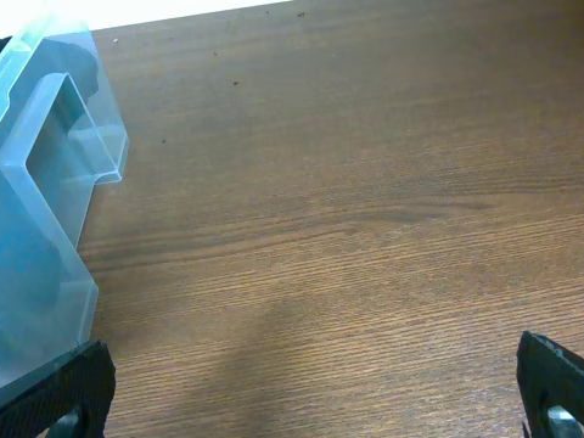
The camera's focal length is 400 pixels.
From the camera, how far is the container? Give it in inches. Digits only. 7.5
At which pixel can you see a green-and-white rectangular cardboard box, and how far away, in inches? Not visible
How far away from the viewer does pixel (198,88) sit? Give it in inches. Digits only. 16.2
